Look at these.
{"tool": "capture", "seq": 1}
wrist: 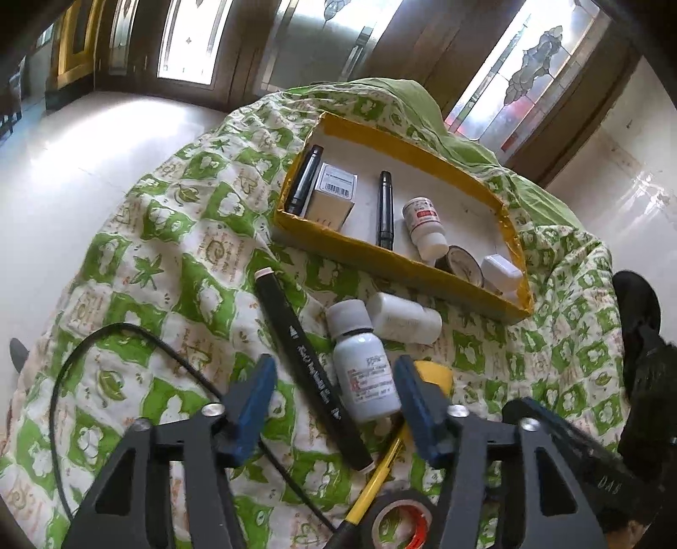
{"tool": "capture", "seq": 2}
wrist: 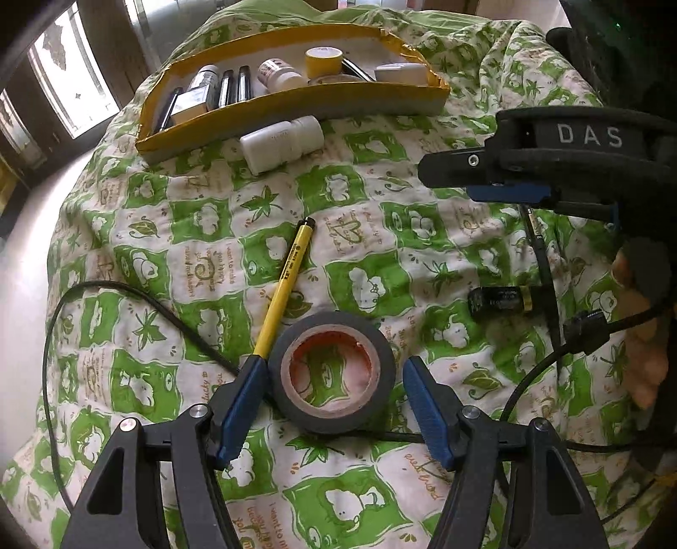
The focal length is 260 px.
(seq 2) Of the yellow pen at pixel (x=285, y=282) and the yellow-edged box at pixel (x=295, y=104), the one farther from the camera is the yellow-edged box.
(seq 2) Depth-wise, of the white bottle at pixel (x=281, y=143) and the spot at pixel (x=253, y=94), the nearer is the white bottle at pixel (x=281, y=143).
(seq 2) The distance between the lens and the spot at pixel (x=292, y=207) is 164 mm.
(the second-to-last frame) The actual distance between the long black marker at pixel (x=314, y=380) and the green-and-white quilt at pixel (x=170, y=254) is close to 119 mm.
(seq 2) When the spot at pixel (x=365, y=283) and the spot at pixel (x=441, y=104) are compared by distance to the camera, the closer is the spot at pixel (x=365, y=283).
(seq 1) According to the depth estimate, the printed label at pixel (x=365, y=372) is 150 mm from the camera.
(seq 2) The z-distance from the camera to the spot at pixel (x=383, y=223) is 156 mm.
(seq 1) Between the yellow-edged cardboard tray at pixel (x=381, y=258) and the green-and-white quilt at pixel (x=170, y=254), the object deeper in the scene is the yellow-edged cardboard tray.
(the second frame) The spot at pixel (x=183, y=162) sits 175 mm from the camera.
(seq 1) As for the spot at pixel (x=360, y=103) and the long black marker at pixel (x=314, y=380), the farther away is the spot at pixel (x=360, y=103).
